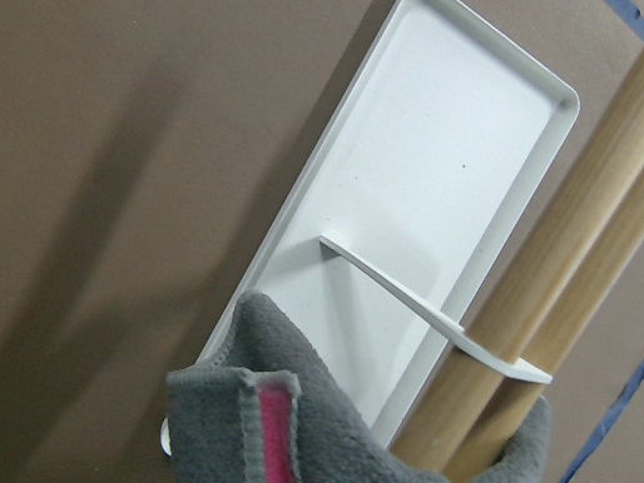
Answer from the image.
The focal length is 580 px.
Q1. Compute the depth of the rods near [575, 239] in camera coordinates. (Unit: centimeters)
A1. Close to 15 cm.

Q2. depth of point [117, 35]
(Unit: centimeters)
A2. It's 23 cm away.

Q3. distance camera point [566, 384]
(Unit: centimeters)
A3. Looks like 33 cm.

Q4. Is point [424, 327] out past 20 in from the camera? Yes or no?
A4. No.

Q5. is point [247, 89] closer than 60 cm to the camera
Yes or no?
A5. Yes.

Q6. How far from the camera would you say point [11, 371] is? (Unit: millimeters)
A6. Estimated at 243 mm.

